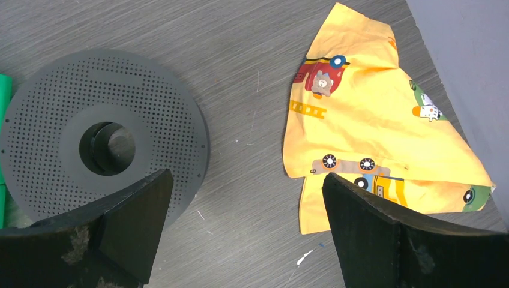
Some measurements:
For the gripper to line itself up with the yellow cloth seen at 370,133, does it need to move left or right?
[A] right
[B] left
A
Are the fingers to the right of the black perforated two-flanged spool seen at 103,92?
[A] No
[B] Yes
B
